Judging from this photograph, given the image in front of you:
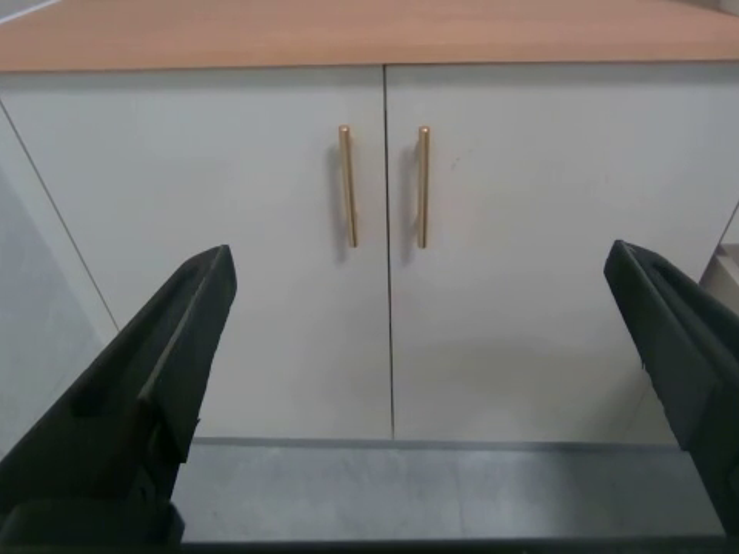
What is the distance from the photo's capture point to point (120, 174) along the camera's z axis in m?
0.557

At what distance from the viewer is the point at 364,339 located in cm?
71.6

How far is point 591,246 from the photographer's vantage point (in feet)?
1.929

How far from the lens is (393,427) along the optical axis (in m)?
0.860

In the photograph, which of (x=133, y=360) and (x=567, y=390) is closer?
(x=133, y=360)

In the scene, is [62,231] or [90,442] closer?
[90,442]

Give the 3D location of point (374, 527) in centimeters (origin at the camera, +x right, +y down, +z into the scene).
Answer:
(1.0, 44.5, 89.2)

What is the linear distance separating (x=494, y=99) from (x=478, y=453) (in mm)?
723

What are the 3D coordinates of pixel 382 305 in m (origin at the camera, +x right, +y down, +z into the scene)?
(0.017, 0.038, 0.670)

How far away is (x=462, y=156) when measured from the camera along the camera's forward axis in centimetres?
52.2

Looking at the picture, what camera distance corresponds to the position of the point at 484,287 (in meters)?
0.640

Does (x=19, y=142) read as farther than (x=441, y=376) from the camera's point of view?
No

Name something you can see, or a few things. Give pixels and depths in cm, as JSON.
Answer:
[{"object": "cabinet doors", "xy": [388, 277], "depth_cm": 63.7}]

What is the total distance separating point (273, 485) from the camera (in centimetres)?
95.6

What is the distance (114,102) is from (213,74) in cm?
10.7

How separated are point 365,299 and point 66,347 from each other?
1.295ft

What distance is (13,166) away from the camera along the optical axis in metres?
0.557

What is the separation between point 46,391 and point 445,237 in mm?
526
